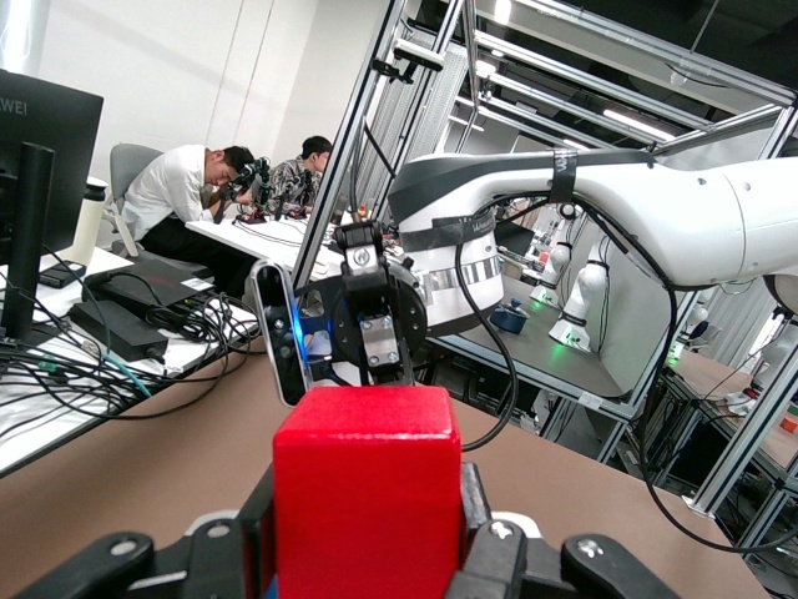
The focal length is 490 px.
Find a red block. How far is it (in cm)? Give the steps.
Position in the image: (367, 456)
Edges: (274, 492), (459, 492)
Size in pixels = 459 − 274 = 185 px
Real size ≈ 4.6 cm
Depth = focal length × real size / size in pixels = 490 × 4.6 / 185 = 12.2 cm
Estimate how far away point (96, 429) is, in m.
0.689
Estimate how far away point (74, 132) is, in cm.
91.6
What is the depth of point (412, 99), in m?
1.852
